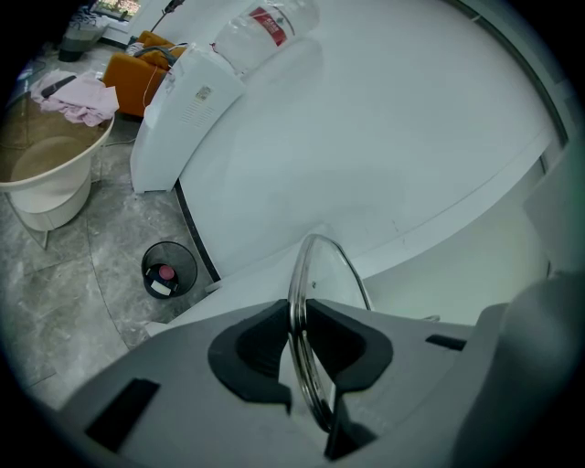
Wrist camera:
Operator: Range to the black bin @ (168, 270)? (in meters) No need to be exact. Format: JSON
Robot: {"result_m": 0.60}
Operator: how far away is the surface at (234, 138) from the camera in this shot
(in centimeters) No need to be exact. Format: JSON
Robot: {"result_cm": 56}
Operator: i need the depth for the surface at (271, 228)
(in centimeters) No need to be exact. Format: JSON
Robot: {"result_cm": 58}
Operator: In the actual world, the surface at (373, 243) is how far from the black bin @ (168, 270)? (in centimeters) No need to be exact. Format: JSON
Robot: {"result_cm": 100}
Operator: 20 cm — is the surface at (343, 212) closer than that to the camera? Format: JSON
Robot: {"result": false}
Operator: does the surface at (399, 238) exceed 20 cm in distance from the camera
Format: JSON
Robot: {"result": true}
